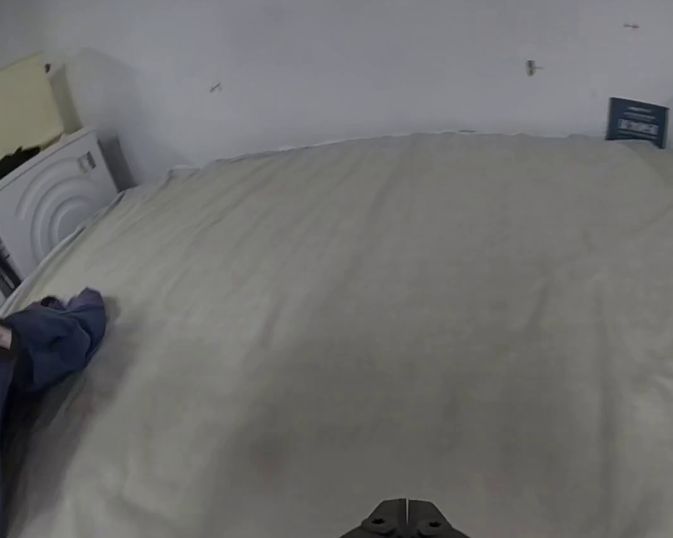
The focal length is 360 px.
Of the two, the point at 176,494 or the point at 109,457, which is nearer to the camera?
the point at 176,494

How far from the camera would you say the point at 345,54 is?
3.144ft

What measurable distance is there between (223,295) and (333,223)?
17.7 cm

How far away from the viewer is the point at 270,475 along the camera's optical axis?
217 mm

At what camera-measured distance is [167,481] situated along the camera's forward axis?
23.0 cm

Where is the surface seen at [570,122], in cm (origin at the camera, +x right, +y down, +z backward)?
(60.2, -43.8, -81.0)

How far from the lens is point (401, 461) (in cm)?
20.1

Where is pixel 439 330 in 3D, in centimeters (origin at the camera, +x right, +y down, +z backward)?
(8.4, 4.9, -28.6)

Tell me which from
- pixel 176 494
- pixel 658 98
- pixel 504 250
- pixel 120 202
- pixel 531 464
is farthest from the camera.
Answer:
pixel 120 202

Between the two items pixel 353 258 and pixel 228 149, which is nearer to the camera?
pixel 353 258

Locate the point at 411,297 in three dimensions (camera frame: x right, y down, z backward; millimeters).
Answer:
(69, 26, -329)

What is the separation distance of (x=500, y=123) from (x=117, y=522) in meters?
1.105

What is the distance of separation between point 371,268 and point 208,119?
1.145 m

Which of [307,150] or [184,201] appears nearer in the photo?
[184,201]

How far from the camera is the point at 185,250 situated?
0.573 metres

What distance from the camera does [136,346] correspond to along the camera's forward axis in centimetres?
38.7

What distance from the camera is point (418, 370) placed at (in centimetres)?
25.8

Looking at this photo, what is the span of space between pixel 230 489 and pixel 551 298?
12.05 inches

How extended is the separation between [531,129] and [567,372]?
87.9cm

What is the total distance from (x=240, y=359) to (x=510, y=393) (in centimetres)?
23.3

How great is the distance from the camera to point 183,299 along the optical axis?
1.444 feet

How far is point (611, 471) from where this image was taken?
0.488ft

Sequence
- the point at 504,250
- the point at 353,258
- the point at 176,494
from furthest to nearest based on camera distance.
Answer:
1. the point at 353,258
2. the point at 504,250
3. the point at 176,494
